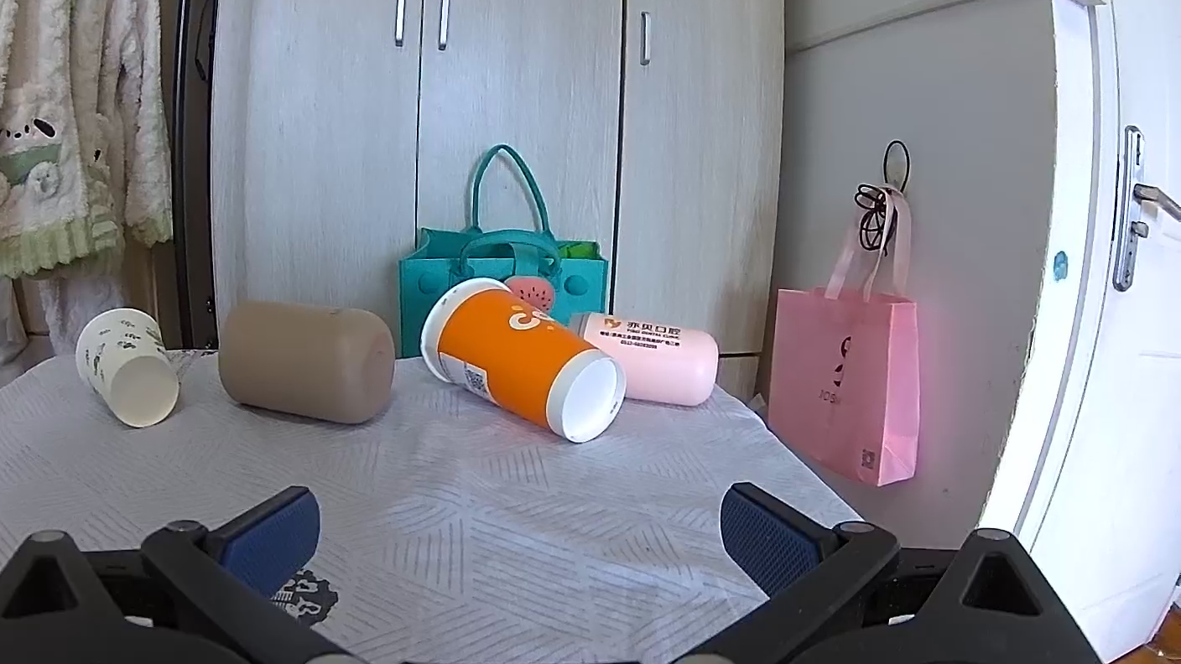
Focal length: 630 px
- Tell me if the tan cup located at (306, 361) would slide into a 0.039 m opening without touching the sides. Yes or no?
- no
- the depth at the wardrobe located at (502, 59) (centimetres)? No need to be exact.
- About 97 cm.
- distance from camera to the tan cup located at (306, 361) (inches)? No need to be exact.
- Close to 15 in.
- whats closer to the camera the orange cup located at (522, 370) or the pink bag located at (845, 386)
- Closer: the orange cup
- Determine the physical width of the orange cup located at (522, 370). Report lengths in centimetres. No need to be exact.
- Maybe 7 cm.
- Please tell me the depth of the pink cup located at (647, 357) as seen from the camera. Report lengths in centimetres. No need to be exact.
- Roughly 44 cm from the viewpoint.
